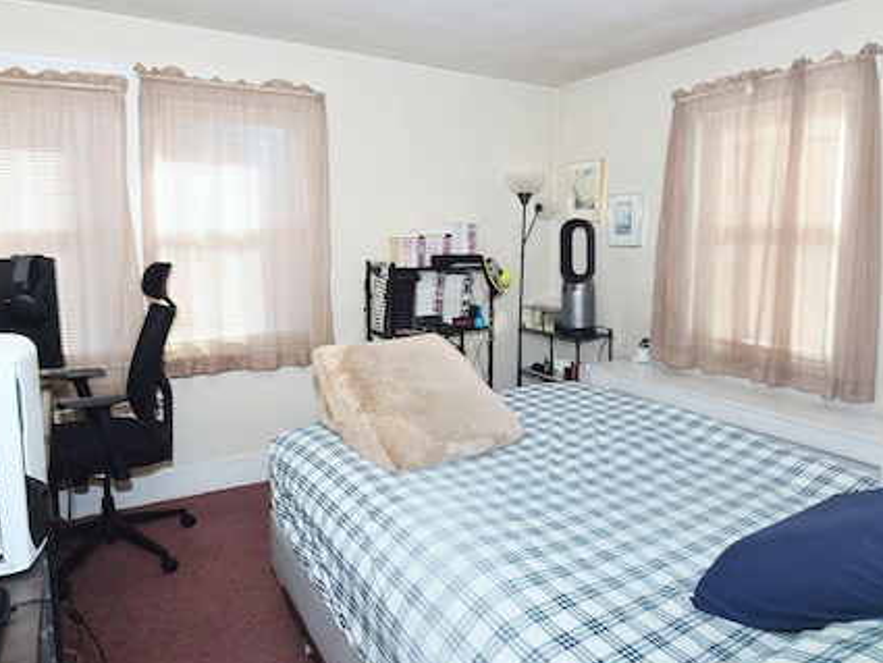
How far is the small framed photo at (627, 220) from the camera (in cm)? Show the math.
Opposite edges: (625, 193), (625, 247)
True size ≈ 33.4 cm
Apparent size = 247 − 193 = 54 px
Focal length ≈ 580 px
Depth = focal length × true size / apparent size = 580 × 33.4 / 54 = 358.7 cm
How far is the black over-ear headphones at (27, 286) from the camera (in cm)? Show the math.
Opposite edges: (22, 255), (29, 326)
True size ≈ 22.2 cm
Apparent size = √((29 − 22)² + (326 − 255)²) = 71 px
Depth = focal length × true size / apparent size = 580 × 22.2 / 71 = 181.4 cm
